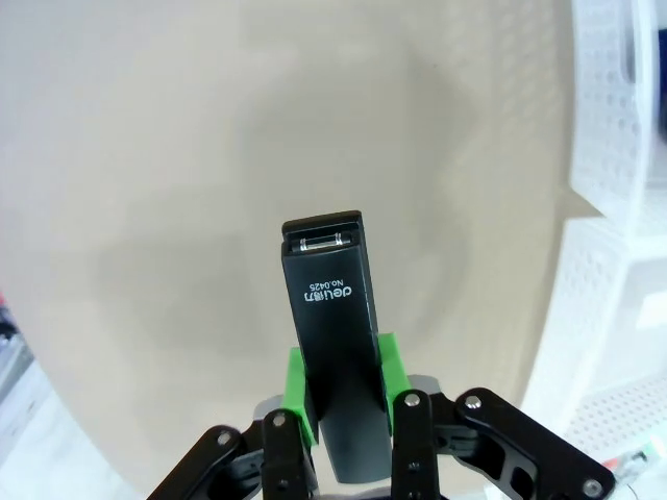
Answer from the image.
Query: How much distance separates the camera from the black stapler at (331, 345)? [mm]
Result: 129
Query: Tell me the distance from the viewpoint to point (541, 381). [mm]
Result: 257
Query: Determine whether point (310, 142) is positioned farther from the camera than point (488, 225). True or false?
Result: false
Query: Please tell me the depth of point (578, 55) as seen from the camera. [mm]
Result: 170
